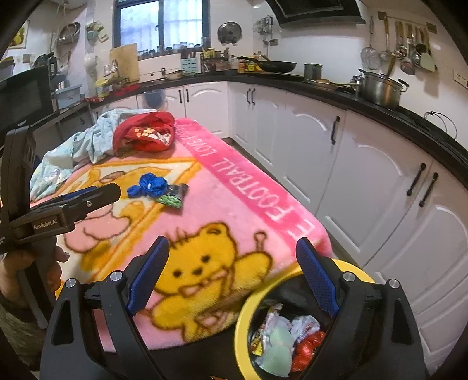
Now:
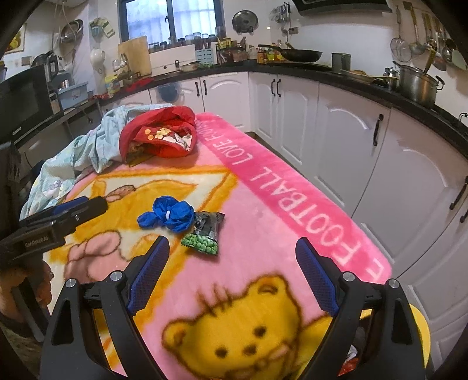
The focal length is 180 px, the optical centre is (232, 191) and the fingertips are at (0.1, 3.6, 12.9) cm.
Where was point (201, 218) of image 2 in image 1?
[172, 188]
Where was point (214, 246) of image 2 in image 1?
[178, 203]
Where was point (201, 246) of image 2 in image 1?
[170, 202]
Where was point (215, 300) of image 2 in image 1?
[176, 238]
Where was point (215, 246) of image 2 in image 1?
[179, 203]
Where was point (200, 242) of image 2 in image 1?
[169, 199]
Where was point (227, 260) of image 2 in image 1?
[187, 214]
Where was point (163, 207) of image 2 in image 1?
[146, 181]
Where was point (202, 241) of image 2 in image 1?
[171, 199]
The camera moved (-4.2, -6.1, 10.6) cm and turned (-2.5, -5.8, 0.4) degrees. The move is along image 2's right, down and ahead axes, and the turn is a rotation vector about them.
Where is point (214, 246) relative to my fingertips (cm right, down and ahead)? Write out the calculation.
Match in image 1: (178, 203)
Lens distortion: small
Without the rotation = (178, 203) rotated by (2.5, 5.8, -0.4) degrees = (197, 195)
Shift in y = 195 − 246 = -51 px
Pixels from centre = 195 − 191 = 4 px
Depth = (focal length × move down − pixels from centre × move ahead) ÷ shift = (180 × (-6.1) − 4 × 10.6) ÷ (-51) = (-1098 − 42.4) ÷ (-51) = -1140.4 ÷ (-51) = 22.4 cm
Right of the camera ≈ -2.4 cm
Down from the camera ≈ 7.1 cm
From the fingertips = (right, down, depth) − fingertips = (-2.4, 7.1, 22.4) − (0.1, 3.6, 12.9) = (-2.5, 3.5, 9.5) cm
Would the fingertips close on that exact spot? no
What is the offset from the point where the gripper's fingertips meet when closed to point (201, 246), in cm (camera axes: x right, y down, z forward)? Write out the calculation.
Match in image 1: (170, 202)
Lens distortion: small
Without the rotation = (170, 202) rotated by (2.5, 5.8, -0.4) degrees = (190, 194)
Shift in y = 194 − 246 = -52 px
Pixels from centre = 194 − 191 = 3 px
Depth = (focal length × move down − pixels from centre × move ahead) ÷ shift = (180 × (-6.1) − 3 × 10.6) ÷ (-52) = (-1098 − 31.8) ÷ (-52) = -1129.8 ÷ (-52) = 21.7 cm
Right of the camera ≈ -3.8 cm
Down from the camera ≈ 6.8 cm
From the fingertips = (right, down, depth) − fingertips = (-3.8, 6.8, 21.7) − (0.1, 3.6, 12.9) = (-3.9, 3.2, 8.8) cm
Would the fingertips close on that exact spot? no
